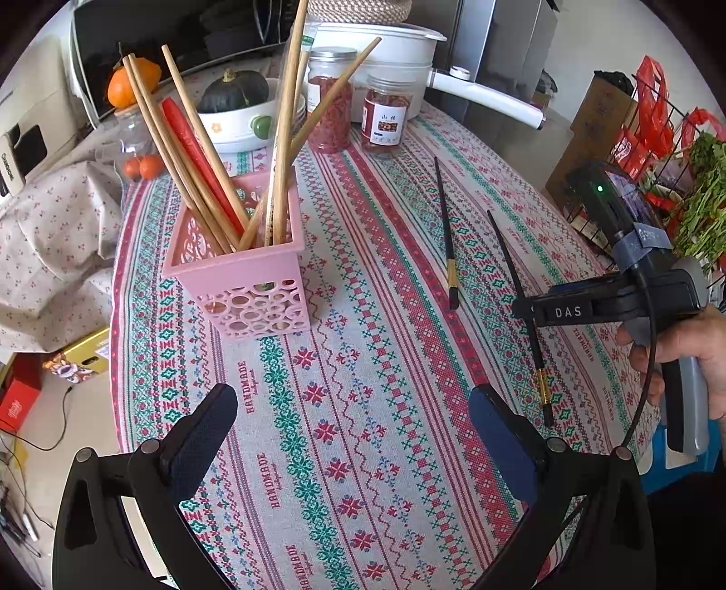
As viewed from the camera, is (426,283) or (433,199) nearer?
(426,283)

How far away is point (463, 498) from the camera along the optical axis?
6.11 inches

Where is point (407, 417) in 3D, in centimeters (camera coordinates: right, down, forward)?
(3.8, 8.0, 18.6)

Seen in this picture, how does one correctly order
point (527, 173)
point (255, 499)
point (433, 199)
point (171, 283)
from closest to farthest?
point (255, 499) < point (171, 283) < point (433, 199) < point (527, 173)

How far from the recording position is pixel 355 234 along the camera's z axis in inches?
10.57

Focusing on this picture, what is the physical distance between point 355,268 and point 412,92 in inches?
9.39

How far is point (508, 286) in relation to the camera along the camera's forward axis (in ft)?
0.82

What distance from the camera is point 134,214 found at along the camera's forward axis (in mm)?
266

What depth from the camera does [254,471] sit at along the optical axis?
0.16 m

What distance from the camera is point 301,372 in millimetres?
199

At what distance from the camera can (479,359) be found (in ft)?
0.69

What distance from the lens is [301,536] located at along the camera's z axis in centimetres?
13.8

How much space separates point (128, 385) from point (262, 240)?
0.18 meters

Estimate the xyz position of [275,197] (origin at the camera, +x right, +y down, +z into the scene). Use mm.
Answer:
(-46, -63, 149)

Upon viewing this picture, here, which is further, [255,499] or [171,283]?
[171,283]

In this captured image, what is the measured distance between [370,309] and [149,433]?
213 millimetres

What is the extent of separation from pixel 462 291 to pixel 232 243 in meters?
0.20
